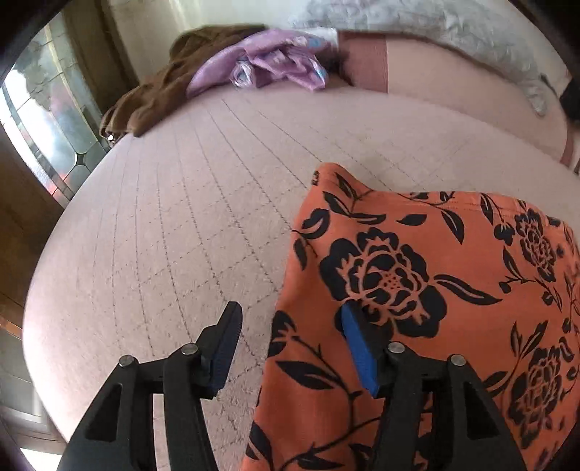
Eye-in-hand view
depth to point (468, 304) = 3.9 inches.
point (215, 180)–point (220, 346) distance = 7.0 inches.
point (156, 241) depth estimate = 7.0 inches.
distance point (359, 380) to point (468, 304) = 3.1 inches.
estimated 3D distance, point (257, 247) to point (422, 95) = 18.5 inches.
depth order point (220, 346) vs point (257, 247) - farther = Point (257, 247).
